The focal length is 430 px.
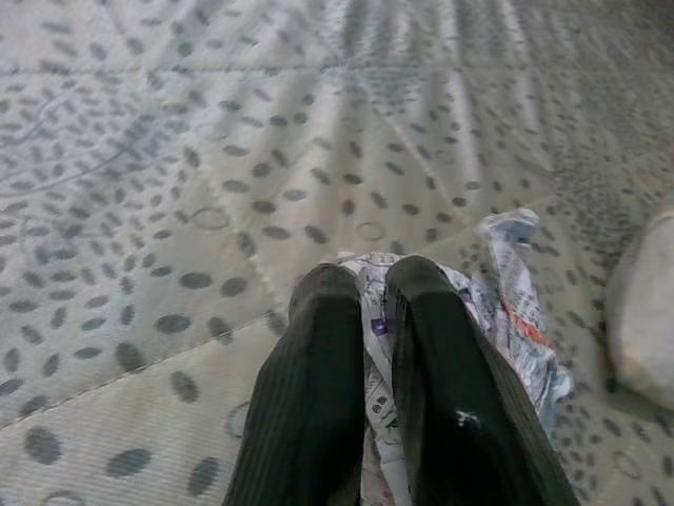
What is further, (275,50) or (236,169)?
(275,50)

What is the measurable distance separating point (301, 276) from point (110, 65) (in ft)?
0.334

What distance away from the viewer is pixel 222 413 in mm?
107

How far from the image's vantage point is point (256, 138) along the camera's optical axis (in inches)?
6.38

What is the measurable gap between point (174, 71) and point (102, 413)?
12.4 cm

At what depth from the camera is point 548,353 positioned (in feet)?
0.459

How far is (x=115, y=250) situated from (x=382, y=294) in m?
0.075

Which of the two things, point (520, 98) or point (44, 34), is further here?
point (520, 98)

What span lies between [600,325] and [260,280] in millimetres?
150

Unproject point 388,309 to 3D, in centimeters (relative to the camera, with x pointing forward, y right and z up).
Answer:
(10.8, 1.3, -1.5)

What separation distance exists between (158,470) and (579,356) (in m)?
0.156

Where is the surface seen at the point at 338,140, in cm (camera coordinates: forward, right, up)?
(18.2, 0.1, 4.7)

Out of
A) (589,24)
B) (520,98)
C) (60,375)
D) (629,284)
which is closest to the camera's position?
(60,375)

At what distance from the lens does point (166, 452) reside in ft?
0.323

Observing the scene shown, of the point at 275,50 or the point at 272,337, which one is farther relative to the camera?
the point at 275,50

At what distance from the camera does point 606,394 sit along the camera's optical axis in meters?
0.166

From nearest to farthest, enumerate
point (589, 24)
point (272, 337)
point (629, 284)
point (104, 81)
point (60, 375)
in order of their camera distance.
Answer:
point (60, 375) → point (272, 337) → point (104, 81) → point (629, 284) → point (589, 24)

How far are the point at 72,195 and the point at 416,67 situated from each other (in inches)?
7.74

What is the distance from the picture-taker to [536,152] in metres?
0.258

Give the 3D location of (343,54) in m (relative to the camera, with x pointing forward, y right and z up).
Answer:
(0.221, 0.003, 0.101)

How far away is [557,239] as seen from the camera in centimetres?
21.4

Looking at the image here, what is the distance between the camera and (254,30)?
19.9 cm

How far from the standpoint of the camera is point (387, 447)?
99 millimetres
